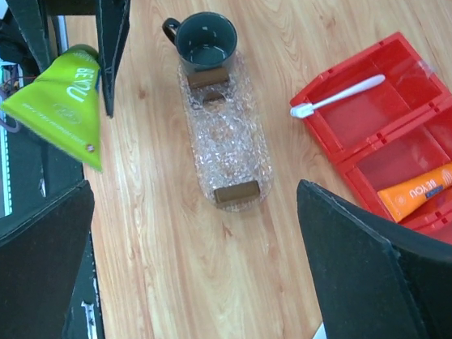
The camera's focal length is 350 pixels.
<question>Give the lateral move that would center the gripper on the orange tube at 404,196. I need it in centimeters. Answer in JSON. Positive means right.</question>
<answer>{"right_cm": 29.6}</answer>
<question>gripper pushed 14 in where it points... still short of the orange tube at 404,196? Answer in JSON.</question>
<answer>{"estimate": false}</answer>
